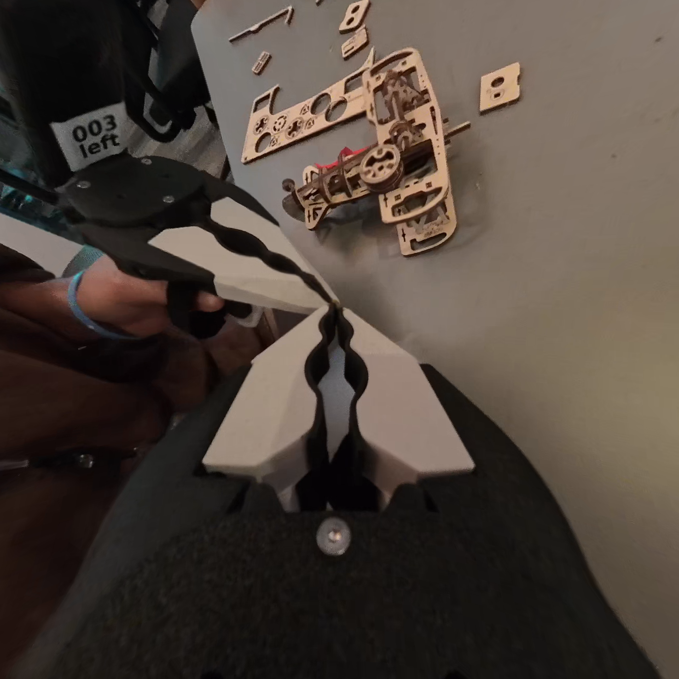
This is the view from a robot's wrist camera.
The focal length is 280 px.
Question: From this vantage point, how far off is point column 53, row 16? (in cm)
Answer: 10.6 cm.

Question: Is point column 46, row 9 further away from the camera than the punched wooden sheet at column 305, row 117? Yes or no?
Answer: No.

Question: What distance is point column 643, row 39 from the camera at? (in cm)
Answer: 16.4 cm.

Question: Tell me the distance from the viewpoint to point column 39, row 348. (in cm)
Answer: 23.6 cm.

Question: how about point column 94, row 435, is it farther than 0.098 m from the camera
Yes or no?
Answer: Yes.

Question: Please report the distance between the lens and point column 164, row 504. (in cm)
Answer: 5.8 cm.

